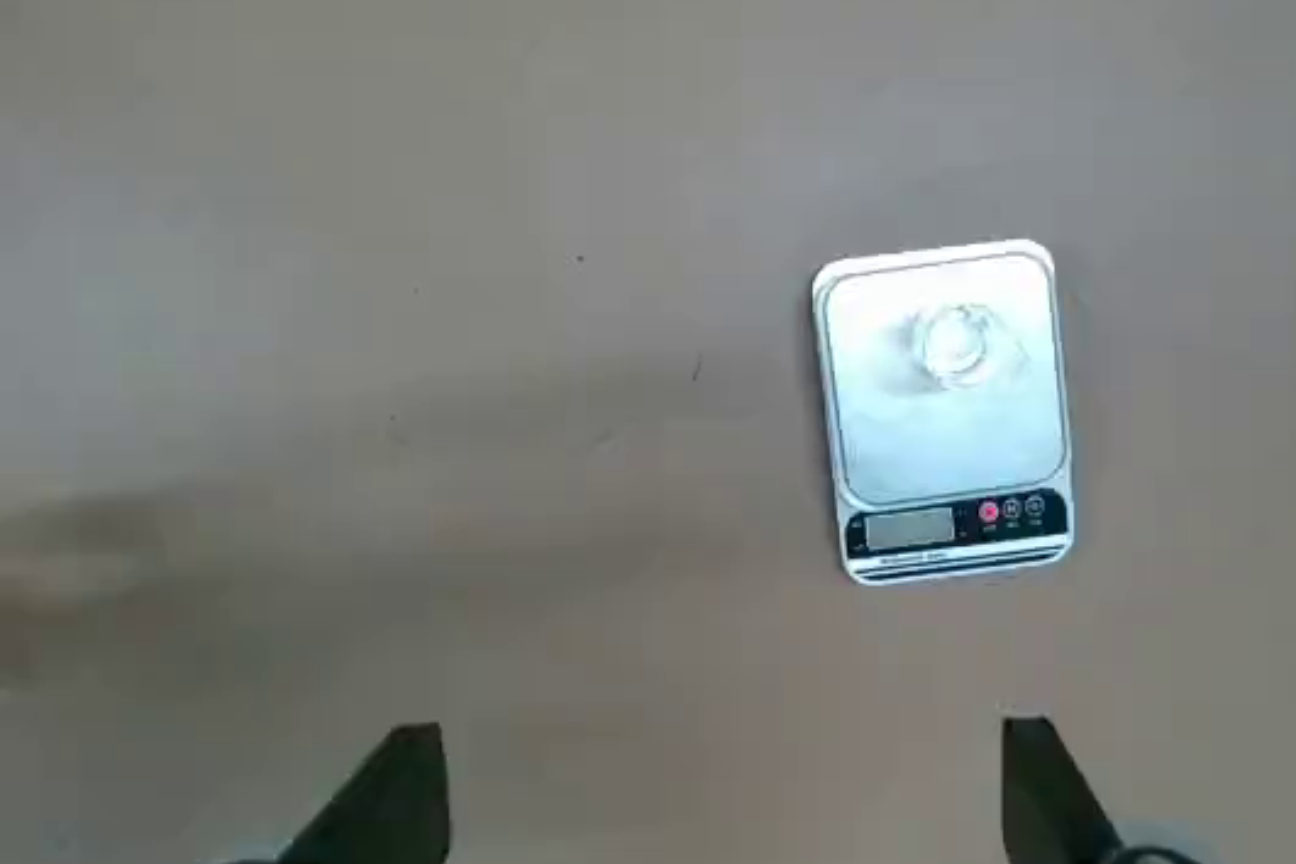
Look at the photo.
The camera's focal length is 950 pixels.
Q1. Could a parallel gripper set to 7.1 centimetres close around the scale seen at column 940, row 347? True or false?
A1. false

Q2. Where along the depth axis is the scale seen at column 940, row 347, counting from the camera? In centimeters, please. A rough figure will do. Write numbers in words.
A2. fifty-six centimetres

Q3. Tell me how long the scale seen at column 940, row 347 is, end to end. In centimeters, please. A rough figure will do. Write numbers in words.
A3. twenty centimetres

